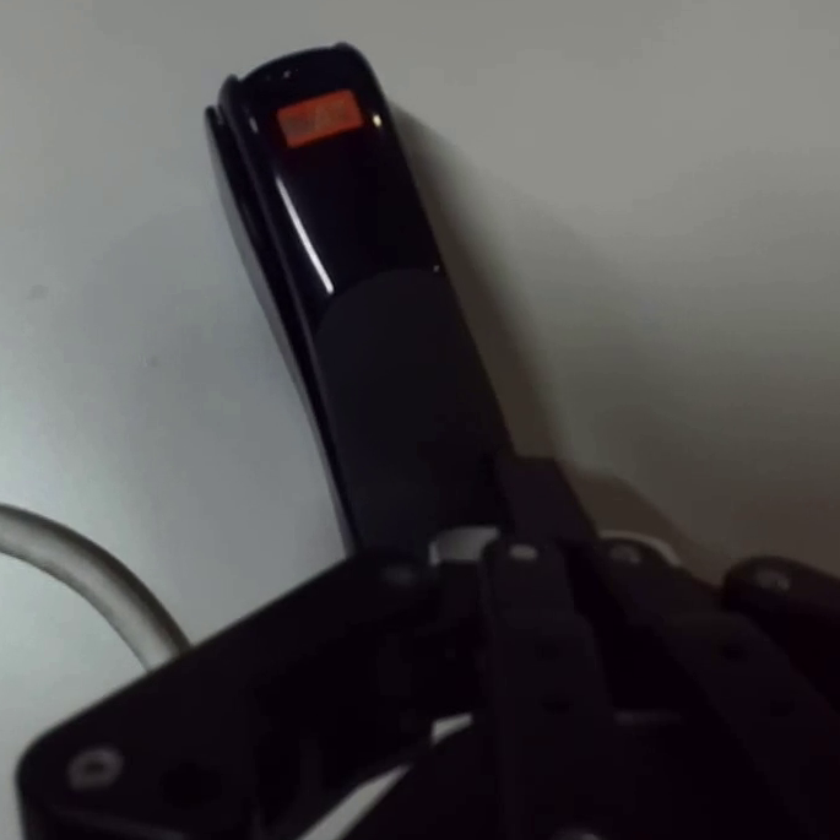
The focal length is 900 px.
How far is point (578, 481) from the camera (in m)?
0.22
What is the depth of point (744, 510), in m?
0.22
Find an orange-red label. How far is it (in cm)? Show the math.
Position in the image: (319, 118)
Edge pixels: (281, 130), (358, 106)
Apparent span = √((358 − 281)² + (130 − 106)²) = 81 px
Actual span ≈ 1.7 cm
Distance from the camera = focal length × actual span ÷ apparent span = 900 × 1.7 ÷ 81 = 18.9 cm
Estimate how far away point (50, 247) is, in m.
0.20
